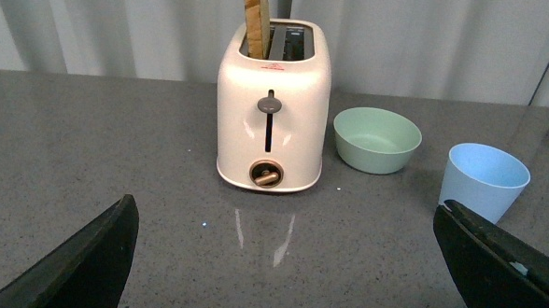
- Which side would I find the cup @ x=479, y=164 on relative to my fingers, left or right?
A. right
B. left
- A
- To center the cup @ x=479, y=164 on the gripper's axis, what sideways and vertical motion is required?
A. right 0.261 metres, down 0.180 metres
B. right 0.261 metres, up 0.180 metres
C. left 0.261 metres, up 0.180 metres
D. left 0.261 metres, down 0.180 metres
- A
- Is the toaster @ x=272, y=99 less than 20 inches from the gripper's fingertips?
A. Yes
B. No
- A
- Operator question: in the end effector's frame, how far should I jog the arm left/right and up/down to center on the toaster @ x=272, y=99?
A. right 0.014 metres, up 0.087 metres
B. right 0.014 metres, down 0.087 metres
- B
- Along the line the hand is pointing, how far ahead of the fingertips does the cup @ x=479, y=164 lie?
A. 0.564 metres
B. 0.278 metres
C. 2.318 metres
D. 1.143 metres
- B
